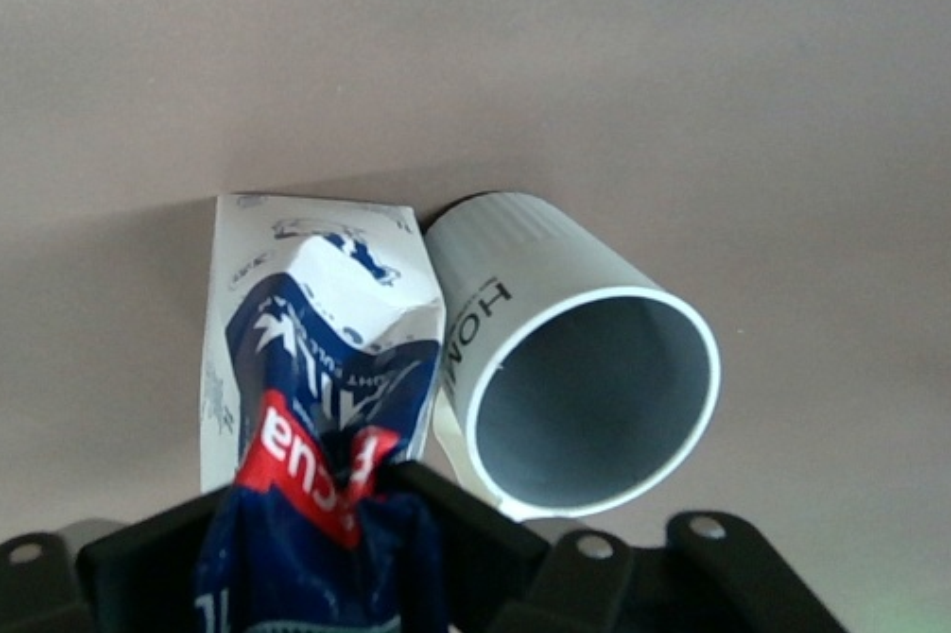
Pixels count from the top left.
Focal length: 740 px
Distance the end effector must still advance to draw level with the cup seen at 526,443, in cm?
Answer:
approximately 9.4 centimeters
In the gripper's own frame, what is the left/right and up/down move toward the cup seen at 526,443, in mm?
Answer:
right 59 millimeters, down 25 millimeters
